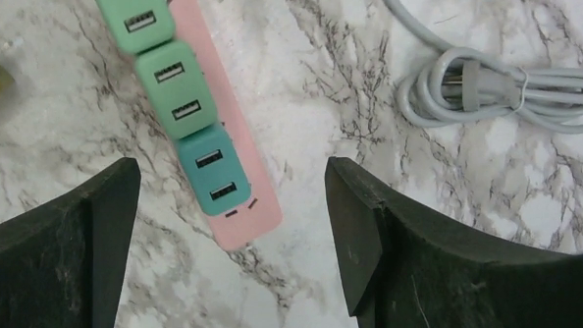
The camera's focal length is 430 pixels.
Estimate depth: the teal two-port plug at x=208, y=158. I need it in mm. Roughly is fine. 195
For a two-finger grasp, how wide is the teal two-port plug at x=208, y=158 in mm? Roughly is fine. 24
